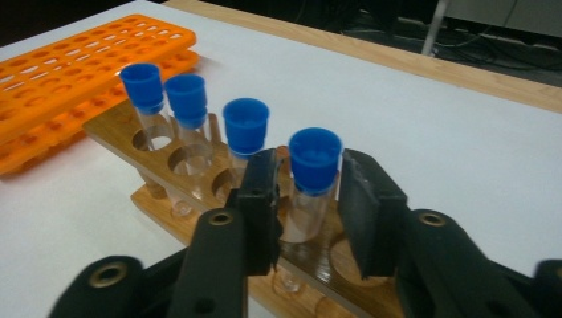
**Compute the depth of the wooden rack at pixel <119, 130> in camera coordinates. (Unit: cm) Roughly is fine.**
Estimated at 16 centimeters.

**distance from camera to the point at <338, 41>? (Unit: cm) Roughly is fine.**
The depth is 46 centimeters.

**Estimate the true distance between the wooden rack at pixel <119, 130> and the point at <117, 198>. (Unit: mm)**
About 99 millimeters apart.

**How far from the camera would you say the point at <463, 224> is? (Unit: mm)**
Looks like 207 millimeters.

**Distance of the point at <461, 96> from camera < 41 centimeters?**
Yes

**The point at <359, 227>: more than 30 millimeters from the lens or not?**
Yes

